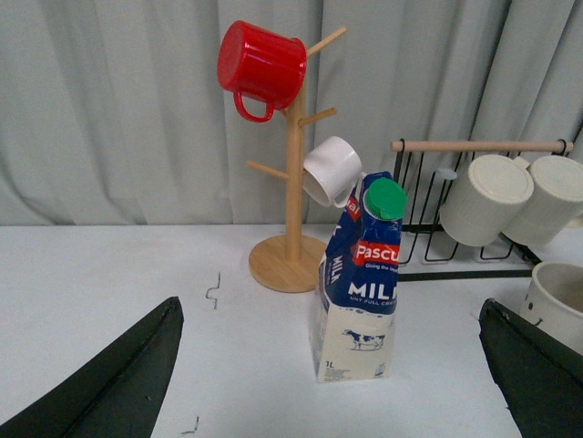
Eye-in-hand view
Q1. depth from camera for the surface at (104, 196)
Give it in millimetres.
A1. 568 mm

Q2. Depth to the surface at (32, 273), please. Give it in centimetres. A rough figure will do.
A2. 51 cm

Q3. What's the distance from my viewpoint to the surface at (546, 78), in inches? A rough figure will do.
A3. 19 in

